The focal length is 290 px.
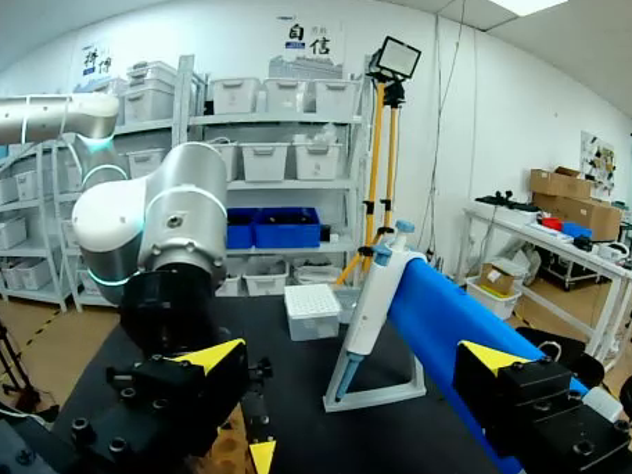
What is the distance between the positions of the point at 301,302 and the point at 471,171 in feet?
8.415

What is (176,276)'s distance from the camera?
0.592 ft

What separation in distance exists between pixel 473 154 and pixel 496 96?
72.9cm

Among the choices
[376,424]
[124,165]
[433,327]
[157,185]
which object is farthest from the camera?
[124,165]

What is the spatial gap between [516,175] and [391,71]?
2083 mm

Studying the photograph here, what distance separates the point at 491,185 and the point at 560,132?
143.9 centimetres

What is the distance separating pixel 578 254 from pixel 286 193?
6.943ft

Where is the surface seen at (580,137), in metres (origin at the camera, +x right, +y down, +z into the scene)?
(3.483, -1.394, 2.555)

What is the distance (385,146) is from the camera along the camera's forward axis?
226.9 centimetres

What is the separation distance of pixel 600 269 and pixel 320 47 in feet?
8.256

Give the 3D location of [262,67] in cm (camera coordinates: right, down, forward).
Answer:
(-46.5, -135.0, 204.0)

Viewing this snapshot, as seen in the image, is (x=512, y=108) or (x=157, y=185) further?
(x=512, y=108)

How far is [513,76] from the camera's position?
2.267 meters

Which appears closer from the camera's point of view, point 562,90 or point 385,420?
point 385,420

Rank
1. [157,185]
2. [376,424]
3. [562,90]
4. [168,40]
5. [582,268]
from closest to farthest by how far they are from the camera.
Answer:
[157,185] → [376,424] → [168,40] → [582,268] → [562,90]

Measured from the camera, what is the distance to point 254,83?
1596 mm

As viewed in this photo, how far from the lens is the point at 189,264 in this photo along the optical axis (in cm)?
24.4

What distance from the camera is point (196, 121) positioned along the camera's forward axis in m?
1.612

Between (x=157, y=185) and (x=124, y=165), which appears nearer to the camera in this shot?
(x=157, y=185)

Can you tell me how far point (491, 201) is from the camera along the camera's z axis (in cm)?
202.2

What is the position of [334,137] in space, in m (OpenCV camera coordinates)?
(0.098, -0.568, 1.610)

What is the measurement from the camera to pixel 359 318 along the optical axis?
280mm

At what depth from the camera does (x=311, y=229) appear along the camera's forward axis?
181.7 cm
